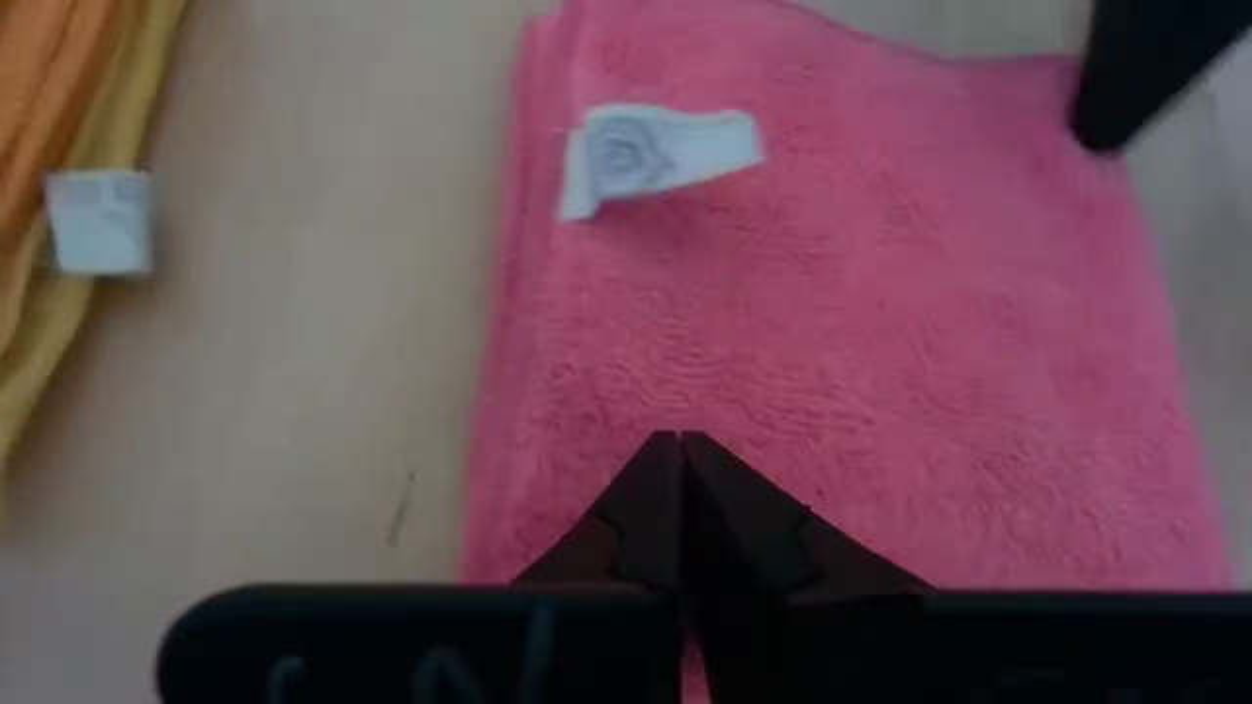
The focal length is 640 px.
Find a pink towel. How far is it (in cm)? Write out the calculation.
Location: (875, 306)
Endpoints: (497, 288), (1164, 297)
Size in the image = sqrt((1164 - 497)^2 + (297 - 288)^2) = 667 px
Real size: about 15.3 cm
Depth = focal length * real size / size in the image = 640 * 15.3 / 667 = 14.7 cm
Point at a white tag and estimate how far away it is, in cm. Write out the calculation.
Location: (646, 149)
Endpoints: (637, 106), (663, 190)
Size in the image = sqrt((663 - 637)^2 + (190 - 106)^2) = 88 px
Real size: about 1.7 cm
Depth = focal length * real size / size in the image = 640 * 1.7 / 88 = 12.4 cm
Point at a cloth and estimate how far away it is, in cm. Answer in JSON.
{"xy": [45, 300], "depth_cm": 10.6}
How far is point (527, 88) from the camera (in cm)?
14.4
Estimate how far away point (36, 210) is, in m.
0.106
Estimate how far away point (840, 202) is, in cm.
14.2
